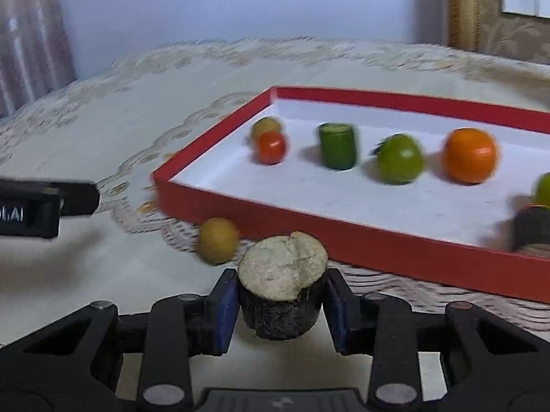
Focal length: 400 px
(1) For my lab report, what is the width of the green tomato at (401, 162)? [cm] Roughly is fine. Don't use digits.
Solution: Three centimetres
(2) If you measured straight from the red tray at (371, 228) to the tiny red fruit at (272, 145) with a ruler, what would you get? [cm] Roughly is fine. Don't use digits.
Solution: Fourteen centimetres
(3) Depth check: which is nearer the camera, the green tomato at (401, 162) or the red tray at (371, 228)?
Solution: The red tray
